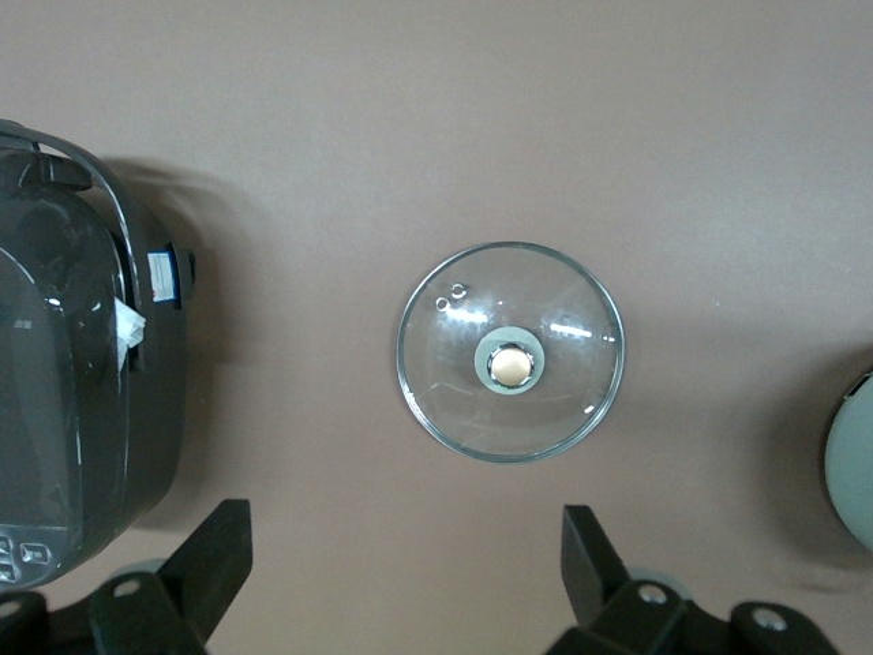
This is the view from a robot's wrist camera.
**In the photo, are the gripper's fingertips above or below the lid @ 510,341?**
below

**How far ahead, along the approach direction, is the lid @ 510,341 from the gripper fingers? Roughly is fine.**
366 millimeters

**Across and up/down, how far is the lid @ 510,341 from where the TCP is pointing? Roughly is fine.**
right: 79 millimeters, then up: 22 millimeters

